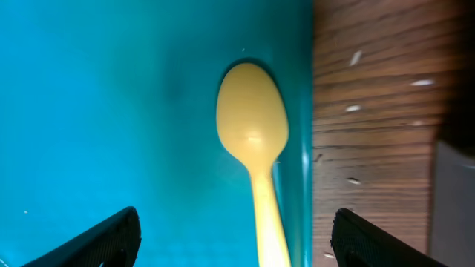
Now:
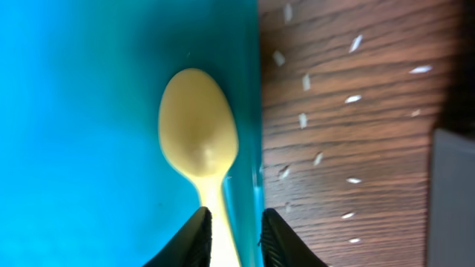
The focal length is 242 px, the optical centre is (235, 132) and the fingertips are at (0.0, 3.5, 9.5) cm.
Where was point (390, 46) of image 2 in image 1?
[390, 60]
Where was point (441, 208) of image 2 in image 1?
[443, 213]
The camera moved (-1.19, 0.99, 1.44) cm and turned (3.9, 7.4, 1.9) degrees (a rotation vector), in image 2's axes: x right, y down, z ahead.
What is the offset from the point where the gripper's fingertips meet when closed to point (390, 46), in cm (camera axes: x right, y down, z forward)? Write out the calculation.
Same point in image 1: (390, 60)
Lens distortion: small
Corrected for the turn = (390, 60) rotated by (-3.9, -7.4, -1.9) degrees = (345, 78)
Disparity in x = 345 − 390 = -45 px
Pixels from centre = 345 − 235 = 110 px
Depth = (focal length × move right − pixels from centre × move ahead) ÷ disparity = (242 × (-1.19) − 110 × 1.44) ÷ (-45) = (-287.98 − 158.4) ÷ (-45) = -446.38 ÷ (-45) = 9.9 cm
Right of the camera ≈ 6.5 cm
Down from the camera ≈ -3.6 cm
From the fingertips = (right, down, depth) − fingertips = (6.5, -3.6, 9.9) − (0.0, 3.5, 9.5) = (6.5, -7.1, 0.4) cm
Would closing now pinch that exact spot? no
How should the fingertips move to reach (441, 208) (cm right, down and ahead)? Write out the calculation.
Same point in image 1: (443, 213)
Lens distortion: small
Corrected for the turn = (443, 213) rotated by (-3.9, -7.4, -1.9) degrees = (400, 217)
Disparity in x = 400 − 441 = -41 px
Pixels from centre = 400 − 235 = 165 px
Depth = (focal length × move right − pixels from centre × move ahead) ÷ disparity = (242 × (-1.19) − 165 × 1.44) ÷ (-41) = (-287.98 − 237.6) ÷ (-41) = -525.58 ÷ (-41) = 12.8 cm
Right of the camera ≈ 11.1 cm
Down from the camera ≈ 4.1 cm
From the fingertips = (right, down, depth) − fingertips = (11.1, 4.1, 12.8) − (0.0, 3.5, 9.5) = (11.1, 0.6, 3.3) cm
Would closing now pinch that exact spot? no
